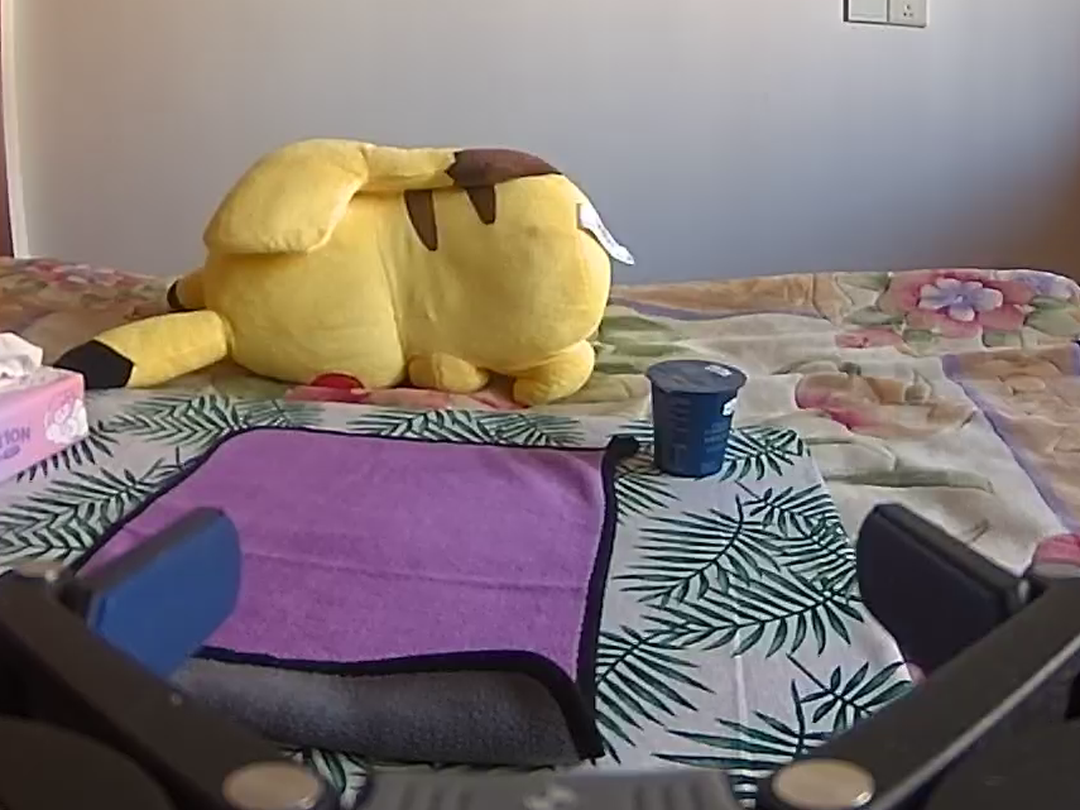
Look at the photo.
1. If the arm must approach the yellow plush toy from the side without crossing over the dark blue cup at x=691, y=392 in the image, should it come from the left or right?
left
2. Which side of the dark blue cup, left or right in the camera view, faces away from the yellow plush toy?
right
